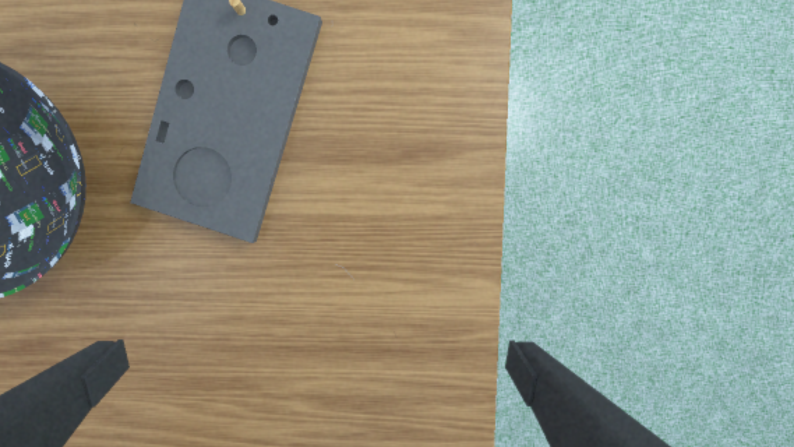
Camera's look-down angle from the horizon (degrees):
84 deg
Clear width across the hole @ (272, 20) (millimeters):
8 mm
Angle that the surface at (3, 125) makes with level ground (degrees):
35 deg
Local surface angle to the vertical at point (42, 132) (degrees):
55 deg
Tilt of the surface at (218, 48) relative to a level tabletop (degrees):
0 deg
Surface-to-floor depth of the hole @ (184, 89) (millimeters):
7 mm
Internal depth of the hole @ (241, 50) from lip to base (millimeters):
6 mm
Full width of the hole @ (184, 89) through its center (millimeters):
15 mm
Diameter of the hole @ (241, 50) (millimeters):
23 mm
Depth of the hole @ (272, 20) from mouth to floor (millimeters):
7 mm
